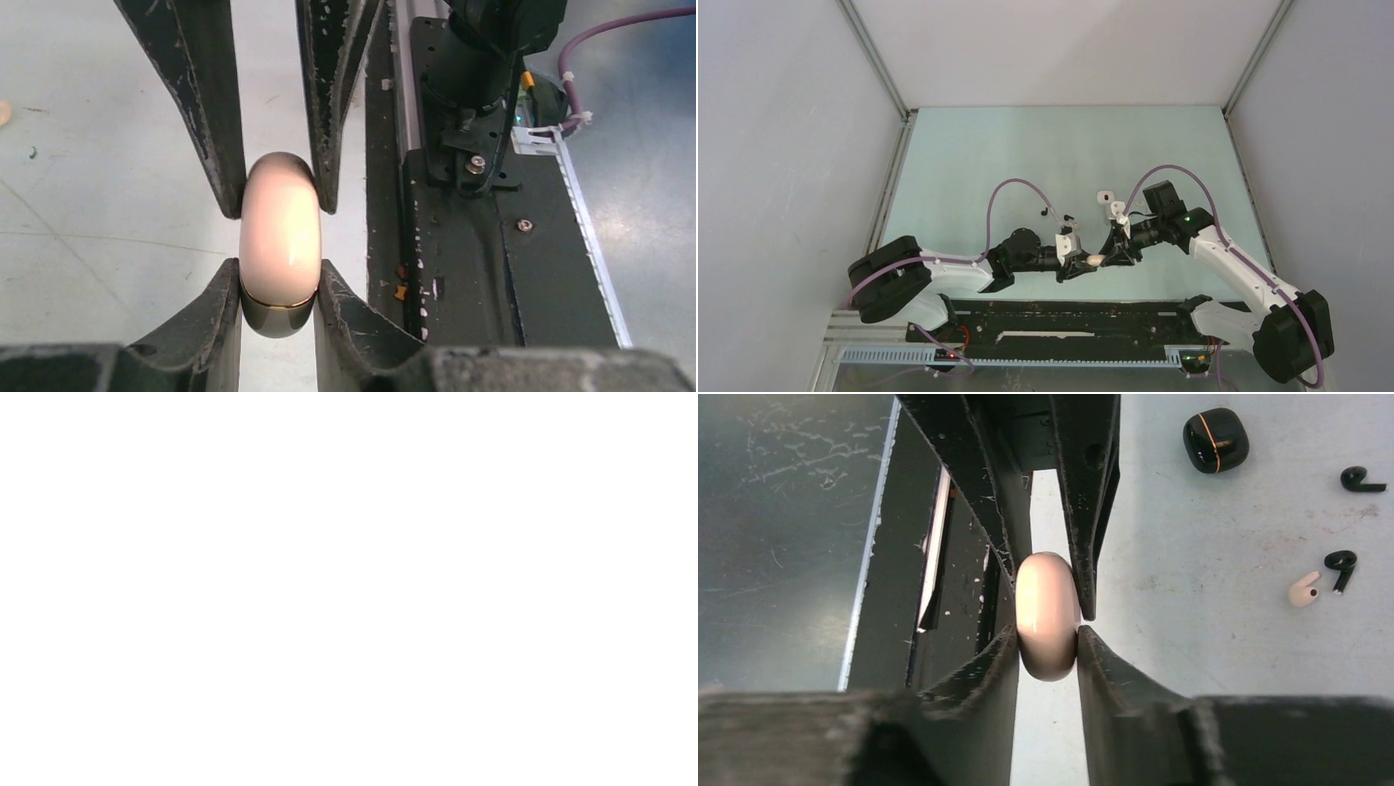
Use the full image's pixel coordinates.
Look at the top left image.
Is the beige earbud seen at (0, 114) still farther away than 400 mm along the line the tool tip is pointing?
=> no
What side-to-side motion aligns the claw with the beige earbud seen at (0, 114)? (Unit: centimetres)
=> 22.4 cm left to line up with the beige earbud seen at (0, 114).
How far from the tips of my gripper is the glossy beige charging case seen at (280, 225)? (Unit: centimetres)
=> Distance is 4.1 cm.
